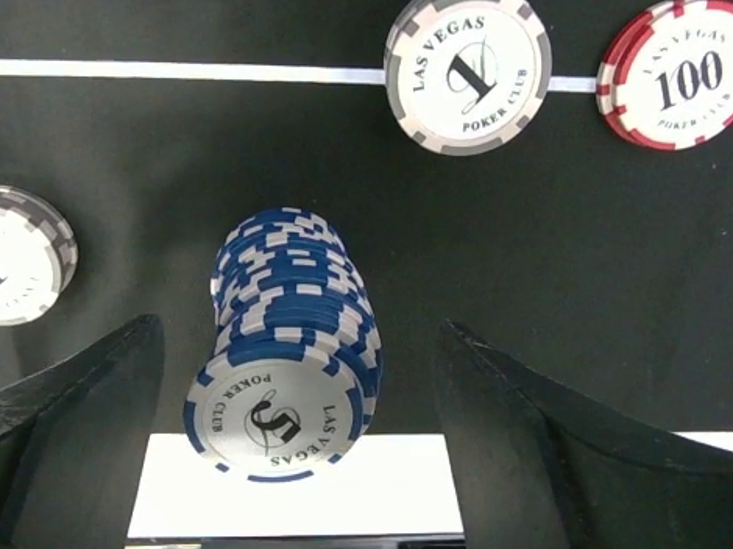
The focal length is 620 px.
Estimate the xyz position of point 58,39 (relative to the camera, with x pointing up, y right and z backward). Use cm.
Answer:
(6.0, -7.9, -14.9)

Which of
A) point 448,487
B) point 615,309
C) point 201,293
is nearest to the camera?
point 201,293

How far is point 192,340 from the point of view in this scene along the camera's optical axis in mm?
201

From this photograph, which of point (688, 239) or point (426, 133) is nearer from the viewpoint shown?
point (426, 133)

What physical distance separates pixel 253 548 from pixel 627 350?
17.1 cm

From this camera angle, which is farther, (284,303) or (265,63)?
(265,63)

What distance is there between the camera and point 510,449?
96mm

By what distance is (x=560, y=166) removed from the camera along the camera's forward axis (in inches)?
7.31

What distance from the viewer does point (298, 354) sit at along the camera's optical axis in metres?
0.125

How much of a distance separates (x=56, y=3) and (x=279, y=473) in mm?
127

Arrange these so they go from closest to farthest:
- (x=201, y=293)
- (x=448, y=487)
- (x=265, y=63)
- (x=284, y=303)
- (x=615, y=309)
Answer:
1. (x=284, y=303)
2. (x=265, y=63)
3. (x=201, y=293)
4. (x=615, y=309)
5. (x=448, y=487)

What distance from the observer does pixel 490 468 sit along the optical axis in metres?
0.106

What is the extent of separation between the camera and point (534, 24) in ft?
0.474

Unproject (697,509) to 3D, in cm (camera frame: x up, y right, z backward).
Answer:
(-1.9, 2.7, -5.3)

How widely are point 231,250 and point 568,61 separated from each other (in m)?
0.105

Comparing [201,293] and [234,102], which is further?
[201,293]

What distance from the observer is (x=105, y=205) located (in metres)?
0.173

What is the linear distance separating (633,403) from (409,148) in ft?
0.447

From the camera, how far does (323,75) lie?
16.3 cm

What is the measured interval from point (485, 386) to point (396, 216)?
0.088m

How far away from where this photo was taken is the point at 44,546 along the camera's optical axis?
79 mm

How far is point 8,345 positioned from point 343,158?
12.6cm

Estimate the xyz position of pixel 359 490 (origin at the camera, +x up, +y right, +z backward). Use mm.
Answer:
(-86, -3, -248)
